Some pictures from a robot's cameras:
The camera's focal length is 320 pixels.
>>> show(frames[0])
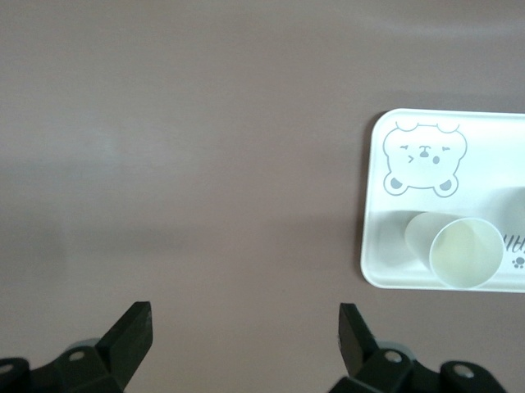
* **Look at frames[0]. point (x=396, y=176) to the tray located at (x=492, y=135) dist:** 4.9 in.
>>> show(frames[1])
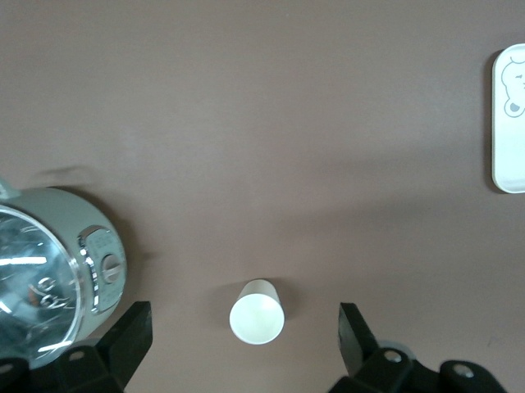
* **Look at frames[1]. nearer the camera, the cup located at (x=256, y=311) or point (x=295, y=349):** The cup located at (x=256, y=311).
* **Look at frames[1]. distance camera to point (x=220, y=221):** 20.4 in.
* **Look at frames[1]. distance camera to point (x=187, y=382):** 21.9 in.
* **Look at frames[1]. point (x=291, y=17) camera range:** 18.7 in.
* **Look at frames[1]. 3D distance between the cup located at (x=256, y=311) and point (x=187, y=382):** 9.2 in.
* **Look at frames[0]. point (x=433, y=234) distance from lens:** 12.8 in.
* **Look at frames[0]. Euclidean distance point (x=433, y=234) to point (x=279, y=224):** 6.8 in.
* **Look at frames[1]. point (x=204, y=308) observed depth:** 21.2 in.
